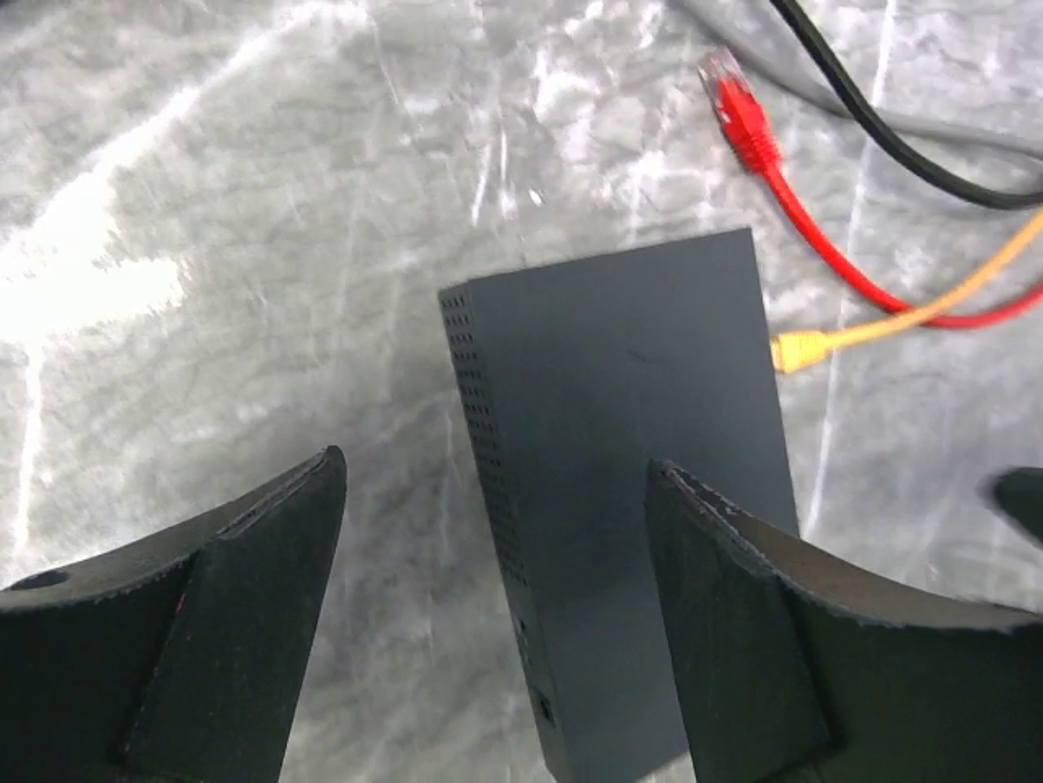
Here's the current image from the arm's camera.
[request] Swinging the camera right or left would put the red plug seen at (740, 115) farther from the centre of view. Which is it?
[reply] Left
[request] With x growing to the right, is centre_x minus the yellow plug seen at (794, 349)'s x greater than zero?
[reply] No
